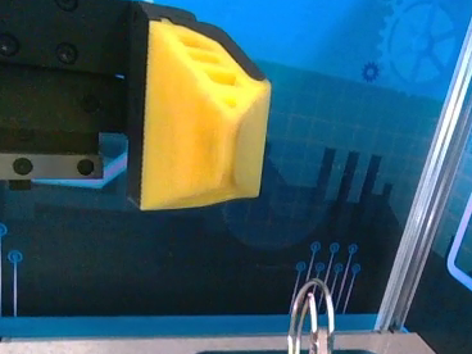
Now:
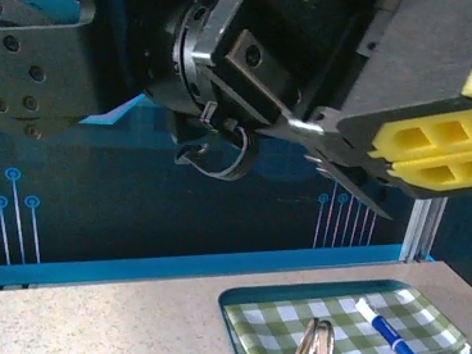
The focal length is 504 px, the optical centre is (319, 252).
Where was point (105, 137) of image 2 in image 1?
[92, 200]
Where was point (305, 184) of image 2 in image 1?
[284, 252]
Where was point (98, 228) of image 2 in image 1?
[77, 285]
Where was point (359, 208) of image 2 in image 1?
[336, 277]
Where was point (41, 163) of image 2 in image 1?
[28, 221]
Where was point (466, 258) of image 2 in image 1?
[438, 331]
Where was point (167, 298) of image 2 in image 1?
out of view
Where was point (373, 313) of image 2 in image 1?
out of view
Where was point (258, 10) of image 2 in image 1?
moved
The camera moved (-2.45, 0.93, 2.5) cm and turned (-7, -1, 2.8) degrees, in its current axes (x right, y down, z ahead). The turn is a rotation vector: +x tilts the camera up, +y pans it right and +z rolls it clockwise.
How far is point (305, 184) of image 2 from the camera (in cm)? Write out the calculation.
Match in image 1: (284, 252)
Lens distortion: small
With the camera's turn undone = (284, 252) rotated by (7, 1, -2.8) degrees = (291, 192)
Shift in x = 291 - 305 = -14 px
Pixels from centre = 291 - 319 = -28 px
Depth = (focal length · move right - pixels from centre · move ahead) / shift = (504 · (-2.45) - (-28) · 2.5) / (-14) = (-1234.8 - (-70)) / (-14) = -1164.8 / (-14) = 83.2 cm
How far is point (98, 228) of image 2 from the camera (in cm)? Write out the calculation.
Match in image 1: (77, 285)
Lens distortion: small
With the camera's turn undone = (77, 285) rotated by (7, 1, -2.8) degrees = (89, 235)
Shift in x = 89 - 98 = -9 px, too small to triangulate
Depth ≈ 71.6 cm
